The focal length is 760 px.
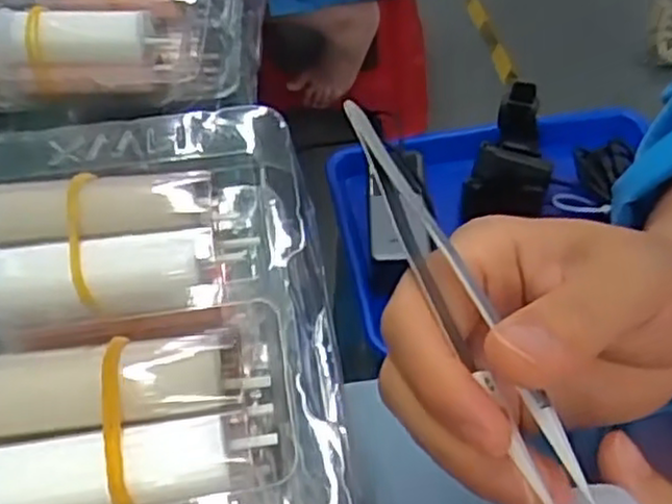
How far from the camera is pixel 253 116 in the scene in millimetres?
221

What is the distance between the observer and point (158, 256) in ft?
0.60

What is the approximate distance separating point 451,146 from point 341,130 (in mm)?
583

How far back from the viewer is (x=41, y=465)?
152 mm

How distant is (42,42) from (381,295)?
0.41 metres

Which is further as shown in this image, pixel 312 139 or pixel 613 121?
pixel 312 139

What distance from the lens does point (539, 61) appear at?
1978mm

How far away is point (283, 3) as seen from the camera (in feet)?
3.71

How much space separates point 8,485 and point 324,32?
3.642 ft

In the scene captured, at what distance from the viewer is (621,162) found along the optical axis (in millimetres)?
684

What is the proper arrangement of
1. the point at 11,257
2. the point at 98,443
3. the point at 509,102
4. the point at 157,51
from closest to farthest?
the point at 98,443, the point at 11,257, the point at 157,51, the point at 509,102

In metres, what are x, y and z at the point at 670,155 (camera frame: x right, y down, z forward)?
(0.147, -0.042, 0.325)

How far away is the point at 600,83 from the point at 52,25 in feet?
6.55

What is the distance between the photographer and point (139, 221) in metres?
0.19

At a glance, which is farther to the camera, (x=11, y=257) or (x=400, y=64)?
(x=400, y=64)

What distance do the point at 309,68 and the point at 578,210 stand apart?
72.0 cm

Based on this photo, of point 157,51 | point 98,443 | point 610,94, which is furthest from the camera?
point 610,94

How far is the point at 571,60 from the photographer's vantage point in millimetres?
2026

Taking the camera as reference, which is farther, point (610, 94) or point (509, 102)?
point (610, 94)

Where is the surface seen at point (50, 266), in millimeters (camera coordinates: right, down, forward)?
(-68, 3, 184)

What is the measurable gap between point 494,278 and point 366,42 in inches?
42.72

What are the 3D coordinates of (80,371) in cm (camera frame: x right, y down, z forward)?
(-5.2, 2.5, 15.8)

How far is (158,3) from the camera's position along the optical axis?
0.34 metres
